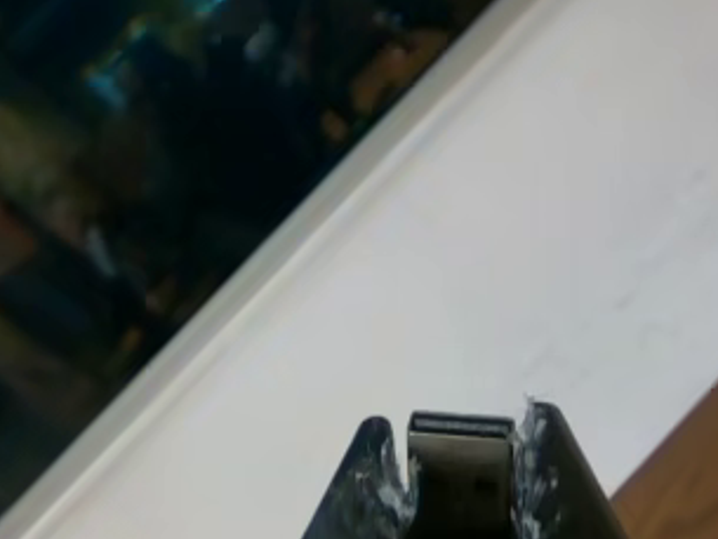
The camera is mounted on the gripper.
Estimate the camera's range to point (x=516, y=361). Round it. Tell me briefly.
Measured from the camera, point (x=516, y=361) is 63 centimeters away.
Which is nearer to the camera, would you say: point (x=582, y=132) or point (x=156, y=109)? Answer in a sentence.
Point (x=582, y=132) and point (x=156, y=109) differ in depth, and the closer of them is point (x=582, y=132).
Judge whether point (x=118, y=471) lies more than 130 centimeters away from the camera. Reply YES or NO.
NO.
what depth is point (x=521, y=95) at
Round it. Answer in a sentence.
The distance from the camera to point (x=521, y=95) comes out to 57 centimeters.
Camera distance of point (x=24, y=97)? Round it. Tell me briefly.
The range from the camera to point (x=24, y=97) is 154 centimeters.
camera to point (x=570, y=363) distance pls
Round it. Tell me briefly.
In camera coordinates, point (x=570, y=363) has a depth of 64 centimeters.
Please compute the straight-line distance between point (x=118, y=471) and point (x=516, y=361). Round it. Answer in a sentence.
Taking depth into account, point (x=118, y=471) and point (x=516, y=361) are 32 centimeters apart.
